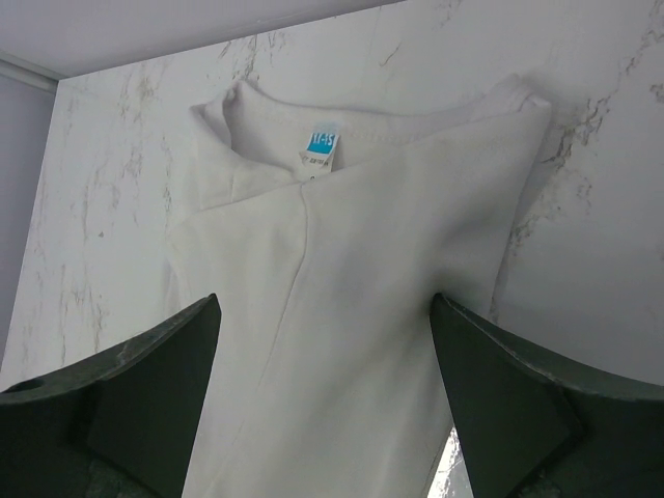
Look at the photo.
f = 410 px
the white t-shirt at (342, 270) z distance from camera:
18 cm
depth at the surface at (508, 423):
9 cm
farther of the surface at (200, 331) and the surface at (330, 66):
the surface at (330, 66)
